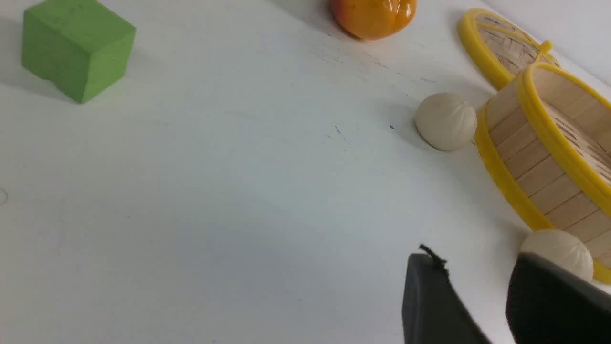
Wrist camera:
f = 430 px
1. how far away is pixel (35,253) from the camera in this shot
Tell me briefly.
About 6.5 inches.
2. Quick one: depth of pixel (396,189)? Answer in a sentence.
The camera is 11.7 inches from pixel (396,189).
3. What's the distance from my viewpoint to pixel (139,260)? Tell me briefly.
7.2 inches from the camera.
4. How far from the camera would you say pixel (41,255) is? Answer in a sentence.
The camera is 6.5 inches from pixel (41,255).
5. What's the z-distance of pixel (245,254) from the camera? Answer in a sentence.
I'd estimate 8.2 inches.
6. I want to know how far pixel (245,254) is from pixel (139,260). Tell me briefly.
Somewhere around 1.9 inches.
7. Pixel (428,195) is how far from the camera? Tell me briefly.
12.3 inches from the camera.
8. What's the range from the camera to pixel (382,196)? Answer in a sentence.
That's 11.3 inches.
